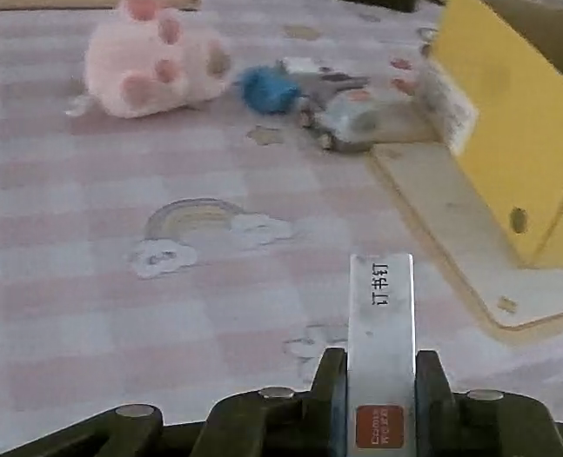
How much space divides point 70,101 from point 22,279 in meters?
0.180

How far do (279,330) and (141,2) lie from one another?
236 mm

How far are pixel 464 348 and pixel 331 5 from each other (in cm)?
47.7

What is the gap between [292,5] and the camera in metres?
0.673

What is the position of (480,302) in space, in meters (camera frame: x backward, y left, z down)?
(-0.375, -0.118, 0.045)

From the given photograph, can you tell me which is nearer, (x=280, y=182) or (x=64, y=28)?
(x=280, y=182)

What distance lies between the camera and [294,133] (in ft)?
1.566

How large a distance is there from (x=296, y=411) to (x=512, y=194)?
0.359m

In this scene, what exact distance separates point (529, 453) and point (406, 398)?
4.0 centimetres

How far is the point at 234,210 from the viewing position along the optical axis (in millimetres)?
399

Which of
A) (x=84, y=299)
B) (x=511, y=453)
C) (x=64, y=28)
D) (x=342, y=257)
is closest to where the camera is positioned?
(x=511, y=453)

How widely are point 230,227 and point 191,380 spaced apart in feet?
0.370

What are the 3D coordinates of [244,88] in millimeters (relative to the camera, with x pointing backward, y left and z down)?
(-491, 29, -107)

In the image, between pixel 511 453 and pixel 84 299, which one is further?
pixel 84 299

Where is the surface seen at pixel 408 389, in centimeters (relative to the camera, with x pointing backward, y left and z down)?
(-11.7, -2.3, 3.0)

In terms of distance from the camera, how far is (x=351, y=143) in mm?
461

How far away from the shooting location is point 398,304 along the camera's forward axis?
0.132 metres

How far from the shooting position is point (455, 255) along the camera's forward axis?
1.331 ft

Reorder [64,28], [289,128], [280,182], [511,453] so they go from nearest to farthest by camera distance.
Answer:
1. [511,453]
2. [280,182]
3. [289,128]
4. [64,28]

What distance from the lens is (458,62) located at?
48.3 centimetres

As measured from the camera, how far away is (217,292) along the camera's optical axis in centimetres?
34.7

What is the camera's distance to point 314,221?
405 millimetres
